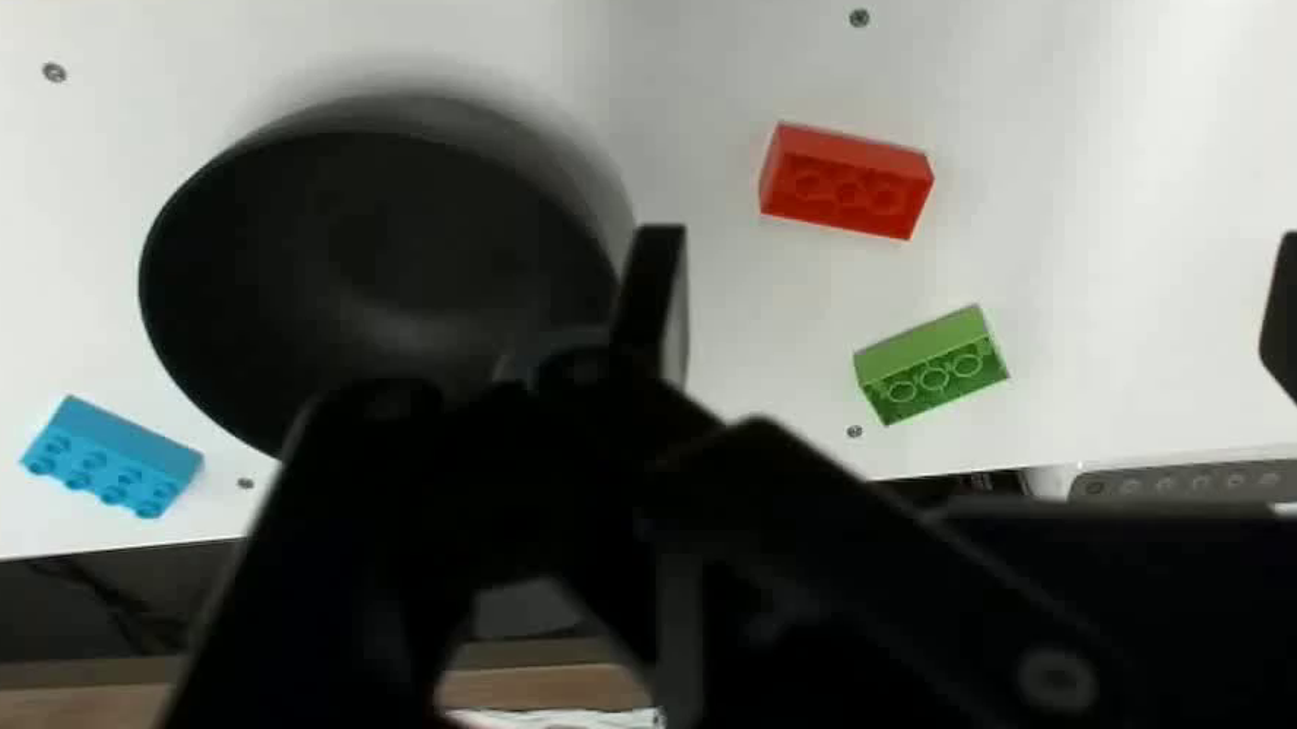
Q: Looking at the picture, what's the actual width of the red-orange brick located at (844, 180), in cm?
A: I'd estimate 3.8 centimeters.
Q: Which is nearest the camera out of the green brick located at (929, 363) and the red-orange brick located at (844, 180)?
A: The nearer one is the red-orange brick.
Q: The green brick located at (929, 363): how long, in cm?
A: Roughly 6.6 centimeters.
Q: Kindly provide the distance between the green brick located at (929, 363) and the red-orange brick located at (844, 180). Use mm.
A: My estimate is 115 millimeters.
